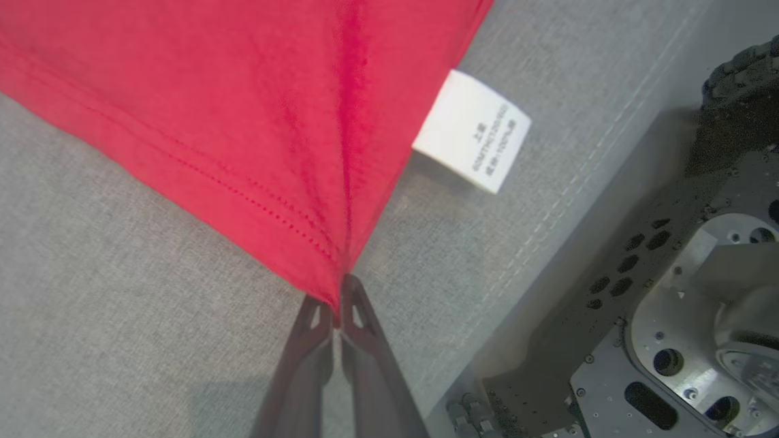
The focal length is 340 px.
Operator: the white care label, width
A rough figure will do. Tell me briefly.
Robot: Probably around 29 millimeters.
